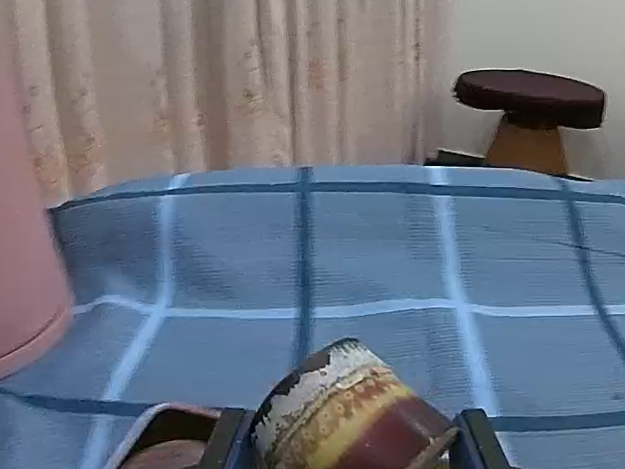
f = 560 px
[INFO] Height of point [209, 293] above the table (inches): 0.0
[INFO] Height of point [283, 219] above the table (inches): 1.5
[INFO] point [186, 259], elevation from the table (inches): 0.7
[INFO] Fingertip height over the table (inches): 4.4
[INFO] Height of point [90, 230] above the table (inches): 1.3
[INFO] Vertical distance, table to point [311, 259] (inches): 0.7
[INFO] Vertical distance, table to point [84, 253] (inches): 0.7
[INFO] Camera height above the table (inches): 8.2
